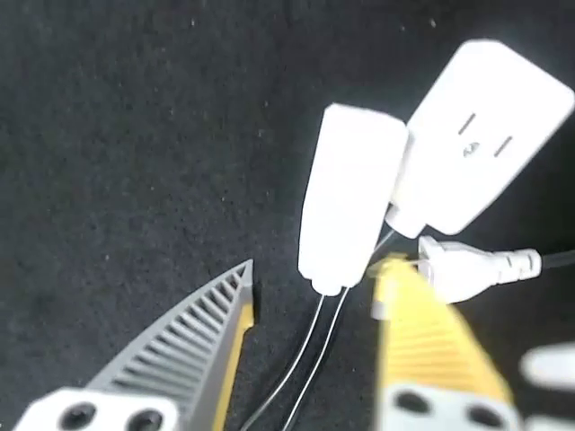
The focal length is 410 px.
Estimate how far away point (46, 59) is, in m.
0.125
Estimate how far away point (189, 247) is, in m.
0.144
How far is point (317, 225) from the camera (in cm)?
11.5
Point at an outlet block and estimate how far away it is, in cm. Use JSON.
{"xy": [476, 136], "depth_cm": 11.1}
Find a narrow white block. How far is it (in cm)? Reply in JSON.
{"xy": [350, 197], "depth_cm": 11.0}
